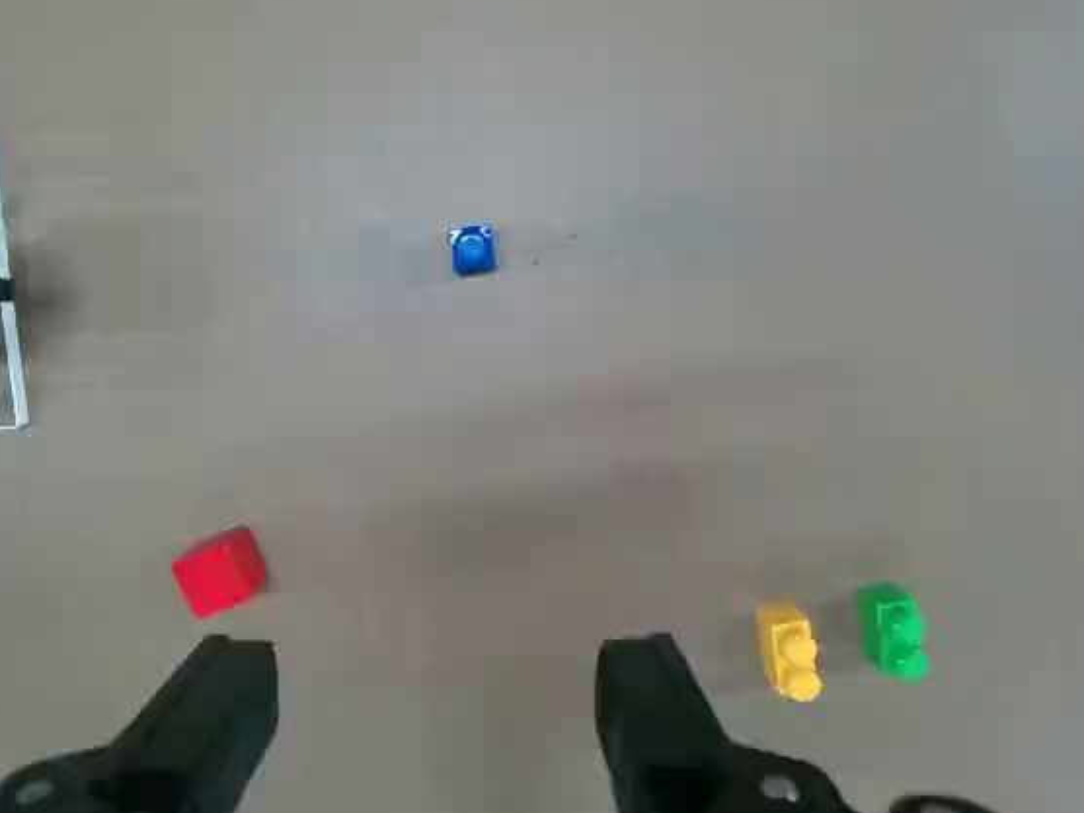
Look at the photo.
- Using the red cube @ [221, 572] as the origin, is the blue cube @ [472, 248] up or down along the image's vertical axis?
- up
- left or right: which way does the red cube @ [221, 572] go to reach the blue cube @ [472, 248]?
- right
- Suppose the fingers open to 10cm. Is the red cube @ [221, 572] narrow enough to slip between them? Yes or no?
- yes
